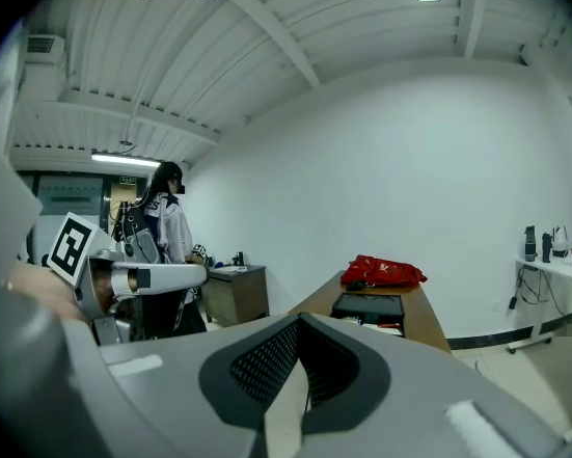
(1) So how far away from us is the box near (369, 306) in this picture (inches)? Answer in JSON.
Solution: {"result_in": 18.1}
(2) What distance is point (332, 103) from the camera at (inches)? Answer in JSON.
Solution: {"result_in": 52.8}
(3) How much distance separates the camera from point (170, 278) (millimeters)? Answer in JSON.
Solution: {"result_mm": 142}
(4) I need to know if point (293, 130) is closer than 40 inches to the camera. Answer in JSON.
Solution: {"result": false}
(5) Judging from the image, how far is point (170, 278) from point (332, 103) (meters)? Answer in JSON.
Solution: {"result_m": 1.889}
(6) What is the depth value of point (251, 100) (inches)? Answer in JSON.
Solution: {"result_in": 69.3}
